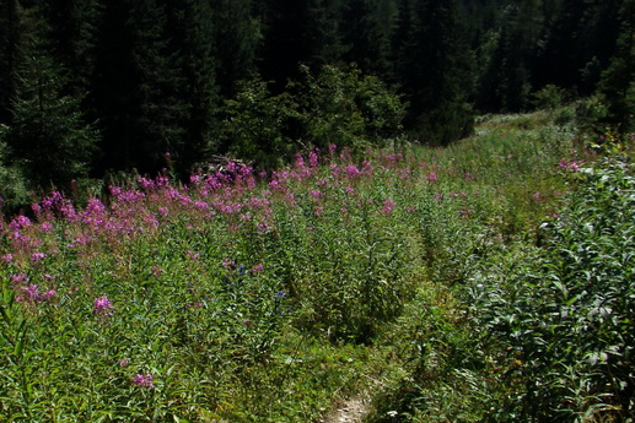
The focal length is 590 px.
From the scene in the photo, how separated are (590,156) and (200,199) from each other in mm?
6440

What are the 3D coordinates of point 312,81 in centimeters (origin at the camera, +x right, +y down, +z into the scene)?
(-22, -403, 1882)

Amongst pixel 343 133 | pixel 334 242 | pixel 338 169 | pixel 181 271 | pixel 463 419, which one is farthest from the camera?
pixel 343 133

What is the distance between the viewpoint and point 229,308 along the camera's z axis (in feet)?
16.8

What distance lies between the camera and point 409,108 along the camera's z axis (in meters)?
40.0

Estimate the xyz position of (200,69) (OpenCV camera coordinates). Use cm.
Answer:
(-579, -697, 2898)

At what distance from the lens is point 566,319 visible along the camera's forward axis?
342cm

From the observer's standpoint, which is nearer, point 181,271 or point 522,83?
point 181,271

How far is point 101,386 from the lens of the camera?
3.45 metres

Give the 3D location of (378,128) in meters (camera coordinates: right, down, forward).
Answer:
(2.18, -3.06, 22.56)

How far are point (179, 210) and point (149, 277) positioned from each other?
8.15 ft

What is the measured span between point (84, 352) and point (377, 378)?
8.99 ft

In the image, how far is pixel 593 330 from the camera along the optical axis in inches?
132

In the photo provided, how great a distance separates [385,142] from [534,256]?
42.1 feet

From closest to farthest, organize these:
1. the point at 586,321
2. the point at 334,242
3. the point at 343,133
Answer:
the point at 586,321, the point at 334,242, the point at 343,133

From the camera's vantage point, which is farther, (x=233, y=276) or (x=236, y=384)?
(x=233, y=276)

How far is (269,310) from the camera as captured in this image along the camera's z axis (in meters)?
5.34

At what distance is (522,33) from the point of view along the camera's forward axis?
7446 cm

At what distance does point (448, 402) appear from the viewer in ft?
13.5

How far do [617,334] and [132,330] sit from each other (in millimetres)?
2954

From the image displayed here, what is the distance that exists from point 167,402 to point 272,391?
143cm

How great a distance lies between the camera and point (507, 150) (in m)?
14.4

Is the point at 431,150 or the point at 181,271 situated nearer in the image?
the point at 181,271
